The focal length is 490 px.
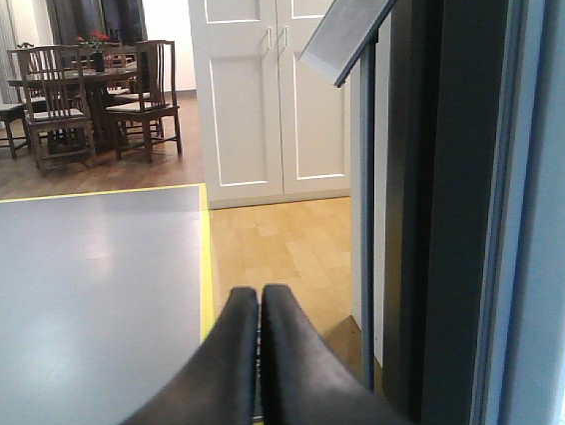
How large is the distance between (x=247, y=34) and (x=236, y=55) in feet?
0.361

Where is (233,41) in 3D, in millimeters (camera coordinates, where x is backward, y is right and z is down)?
(-2326, -237, -817)

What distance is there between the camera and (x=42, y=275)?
2.066 meters

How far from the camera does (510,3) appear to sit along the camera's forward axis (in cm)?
25.6

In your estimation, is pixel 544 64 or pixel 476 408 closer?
pixel 544 64

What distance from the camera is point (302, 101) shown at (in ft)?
8.142

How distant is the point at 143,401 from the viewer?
1438 mm

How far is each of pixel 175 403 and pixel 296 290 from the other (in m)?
1.788

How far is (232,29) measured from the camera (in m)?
2.304

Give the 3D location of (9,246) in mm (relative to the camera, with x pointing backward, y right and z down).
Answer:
(-2322, -1318, 165)

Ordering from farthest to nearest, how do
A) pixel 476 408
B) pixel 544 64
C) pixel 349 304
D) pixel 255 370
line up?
pixel 349 304 > pixel 476 408 > pixel 544 64 > pixel 255 370

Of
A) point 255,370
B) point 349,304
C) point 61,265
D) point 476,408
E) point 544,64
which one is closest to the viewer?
point 255,370

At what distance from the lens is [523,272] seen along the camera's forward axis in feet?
0.991

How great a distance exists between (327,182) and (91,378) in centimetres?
153.9

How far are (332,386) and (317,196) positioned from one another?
101.90 inches

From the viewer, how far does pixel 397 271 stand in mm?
356

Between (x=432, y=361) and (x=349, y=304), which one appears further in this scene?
(x=349, y=304)

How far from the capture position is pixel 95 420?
1.390m

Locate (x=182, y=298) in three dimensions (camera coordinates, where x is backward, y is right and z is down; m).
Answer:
(-1.874, -0.386, 0.332)

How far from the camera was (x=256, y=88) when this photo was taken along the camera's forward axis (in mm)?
2421

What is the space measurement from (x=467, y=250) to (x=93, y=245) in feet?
7.330

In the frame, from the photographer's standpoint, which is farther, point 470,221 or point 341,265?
point 341,265

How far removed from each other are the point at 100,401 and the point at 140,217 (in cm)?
122.2
